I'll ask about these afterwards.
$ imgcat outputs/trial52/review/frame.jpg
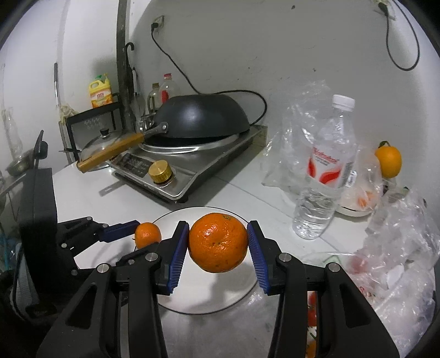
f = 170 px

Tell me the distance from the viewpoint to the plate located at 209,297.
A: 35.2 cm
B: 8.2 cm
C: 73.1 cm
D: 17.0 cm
D
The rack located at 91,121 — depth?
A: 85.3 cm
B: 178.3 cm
A
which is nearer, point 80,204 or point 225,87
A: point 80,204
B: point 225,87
A
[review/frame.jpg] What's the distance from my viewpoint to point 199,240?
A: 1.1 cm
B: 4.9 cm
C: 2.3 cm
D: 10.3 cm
D
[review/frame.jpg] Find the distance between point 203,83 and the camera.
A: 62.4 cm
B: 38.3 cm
A
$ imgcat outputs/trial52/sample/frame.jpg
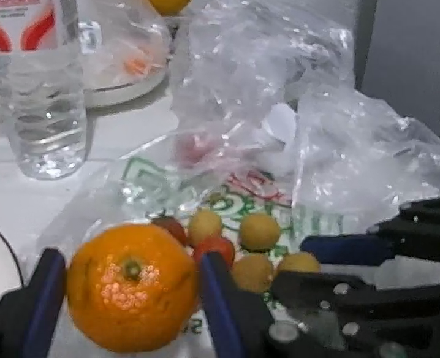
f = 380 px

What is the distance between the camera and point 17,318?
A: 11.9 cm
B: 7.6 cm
B
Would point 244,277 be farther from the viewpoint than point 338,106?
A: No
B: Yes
A
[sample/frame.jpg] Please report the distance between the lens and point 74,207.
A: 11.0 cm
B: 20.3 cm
B
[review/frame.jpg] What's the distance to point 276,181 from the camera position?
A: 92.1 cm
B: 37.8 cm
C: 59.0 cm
B
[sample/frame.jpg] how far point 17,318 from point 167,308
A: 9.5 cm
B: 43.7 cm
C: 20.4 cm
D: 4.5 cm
D
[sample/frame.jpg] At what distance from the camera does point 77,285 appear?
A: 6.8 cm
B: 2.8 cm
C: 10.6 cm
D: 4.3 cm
C
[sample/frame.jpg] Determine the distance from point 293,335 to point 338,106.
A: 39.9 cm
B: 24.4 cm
B
